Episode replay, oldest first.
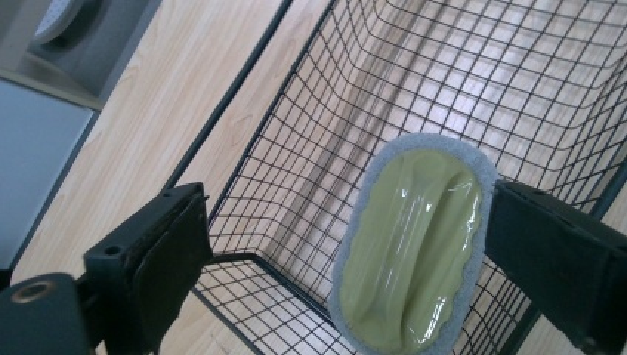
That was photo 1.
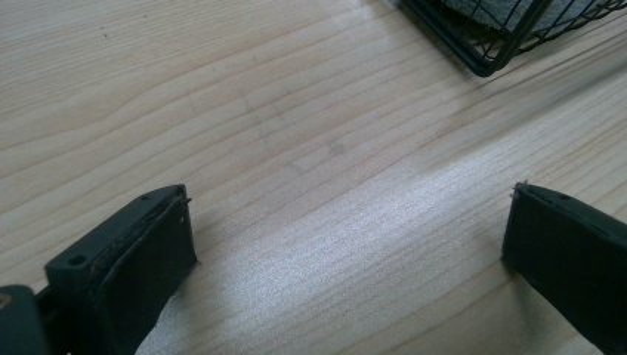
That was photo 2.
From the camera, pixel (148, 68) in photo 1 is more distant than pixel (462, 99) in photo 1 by 132 mm.
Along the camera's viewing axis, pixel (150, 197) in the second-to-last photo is 310 mm out.
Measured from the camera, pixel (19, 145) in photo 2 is 110 mm away.
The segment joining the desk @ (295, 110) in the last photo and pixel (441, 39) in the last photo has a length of 67 mm.
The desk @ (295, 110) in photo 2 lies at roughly 119 mm from the camera.
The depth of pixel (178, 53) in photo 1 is 328 mm.
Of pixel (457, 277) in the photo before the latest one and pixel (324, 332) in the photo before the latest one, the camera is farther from pixel (324, 332) in the photo before the latest one.
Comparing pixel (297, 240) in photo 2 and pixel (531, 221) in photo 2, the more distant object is pixel (297, 240) in photo 2.
